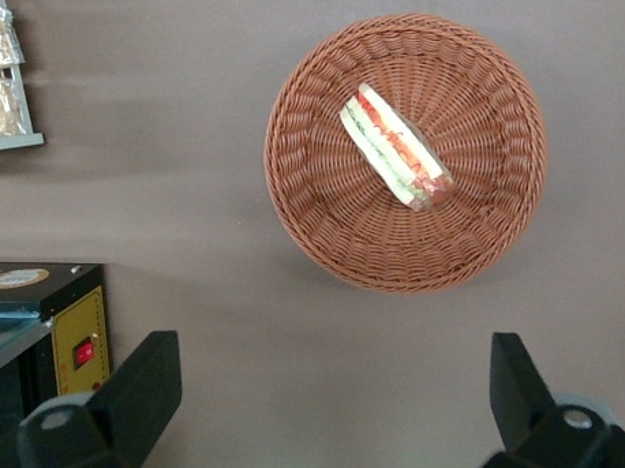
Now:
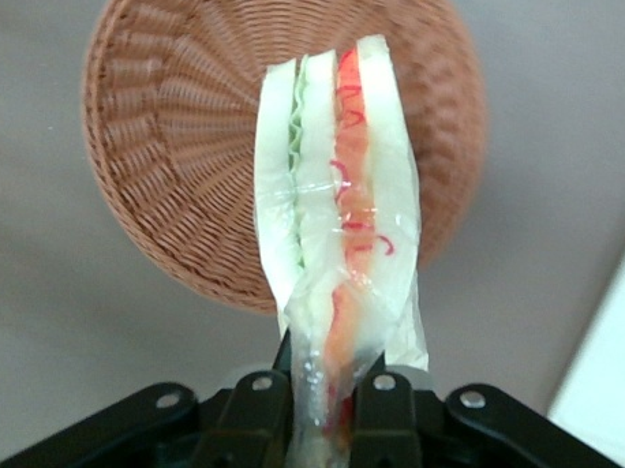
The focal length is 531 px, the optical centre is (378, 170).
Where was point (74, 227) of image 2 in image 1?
[276, 286]
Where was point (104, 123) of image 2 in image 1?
[288, 200]
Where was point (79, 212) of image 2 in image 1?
[277, 274]
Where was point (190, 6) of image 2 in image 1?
[313, 104]
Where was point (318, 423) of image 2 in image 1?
moved
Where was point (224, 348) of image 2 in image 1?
[409, 335]
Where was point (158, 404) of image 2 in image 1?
on the gripper
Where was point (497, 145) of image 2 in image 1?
[548, 117]
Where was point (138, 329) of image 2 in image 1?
[344, 344]
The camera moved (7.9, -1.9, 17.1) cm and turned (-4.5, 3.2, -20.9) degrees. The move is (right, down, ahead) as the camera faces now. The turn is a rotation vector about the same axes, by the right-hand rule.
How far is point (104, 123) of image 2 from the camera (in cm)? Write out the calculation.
In image 1: (288, 200)
Lens distortion: small
With the camera's turn undone = (288, 200) rotated by (4.5, -3.2, 20.9) degrees = (260, 119)
Disparity in x = 260 - 104 = 156 px
Pixels from centre = 260 - 378 = -118 px
Depth = (focal length * move right - pixels from centre * move ahead) / disparity = (531 * 7.9 - (-118) * 17.1) / 156 = (4194.9 - (-2017.8)) / 156 = 6212.7 / 156 = 39.8 cm
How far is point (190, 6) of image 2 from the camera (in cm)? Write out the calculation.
In image 1: (313, 104)
Lens distortion: small
With the camera's turn undone = (313, 104) rotated by (4.5, -3.2, 20.9) degrees = (318, 37)
Disparity in x = 318 - 190 = 128 px
Pixels from centre = 318 - 378 = -60 px
Depth = (focal length * move right - pixels from centre * move ahead) / disparity = (531 * 7.9 - (-60) * 17.1) / 128 = (4194.9 - (-1026)) / 128 = 5220.9 / 128 = 40.8 cm
